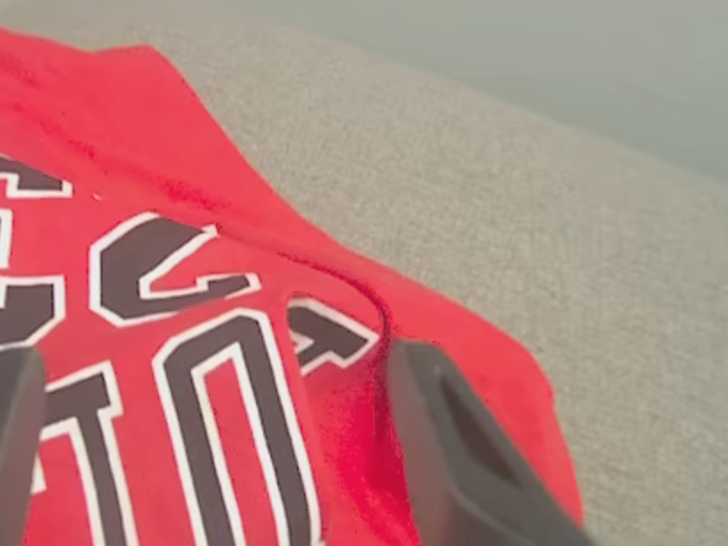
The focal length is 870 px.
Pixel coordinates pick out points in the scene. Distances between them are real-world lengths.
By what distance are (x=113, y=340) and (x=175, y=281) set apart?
0.103ft

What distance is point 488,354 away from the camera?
0.200 meters

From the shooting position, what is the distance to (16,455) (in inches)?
3.31

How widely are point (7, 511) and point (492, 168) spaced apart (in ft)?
0.991

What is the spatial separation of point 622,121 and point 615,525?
1.661 ft

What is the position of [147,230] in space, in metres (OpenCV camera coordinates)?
(-0.054, -0.011, 0.210)

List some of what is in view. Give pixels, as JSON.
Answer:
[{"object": "jersey", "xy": [166, 212]}]

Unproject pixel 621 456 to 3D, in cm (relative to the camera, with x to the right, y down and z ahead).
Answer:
(7.1, 5.2, 25.4)

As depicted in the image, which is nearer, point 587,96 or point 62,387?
point 62,387

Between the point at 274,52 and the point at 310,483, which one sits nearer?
the point at 310,483

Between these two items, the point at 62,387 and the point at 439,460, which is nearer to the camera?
the point at 439,460

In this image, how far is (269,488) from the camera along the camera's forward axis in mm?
155

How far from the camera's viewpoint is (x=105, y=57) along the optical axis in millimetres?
333

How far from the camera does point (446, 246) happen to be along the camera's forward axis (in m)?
0.305

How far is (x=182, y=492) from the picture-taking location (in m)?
0.152

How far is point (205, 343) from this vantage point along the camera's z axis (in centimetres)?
16.4

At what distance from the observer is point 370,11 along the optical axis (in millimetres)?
676
